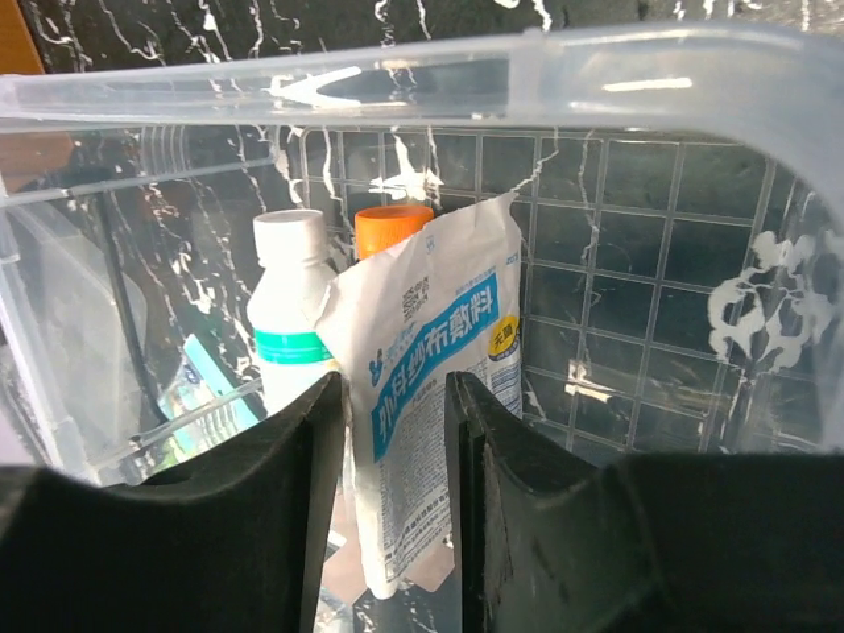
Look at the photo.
Query: Which way should I jog the tool to line it up with the white bottle at (292,240), left or right?
[A] right [B] left
Result: B
Query: Determine how far the end effector tips are from the orange cap at (383,227).
[A] 2.6 cm [B] 5.6 cm
Result: B
Query: Compute the distance along the gripper's forward axis from the finger tips to the white gauze pack at (426,309).
[A] 4.3 cm [B] 1.0 cm [C] 0.4 cm [D] 2.0 cm
Result: D
Query: How deep is the white bottle at (292,240) relative to the fingertips, in the gripper's pointing direction?
[A] 7.3 cm [B] 15.7 cm
Result: A
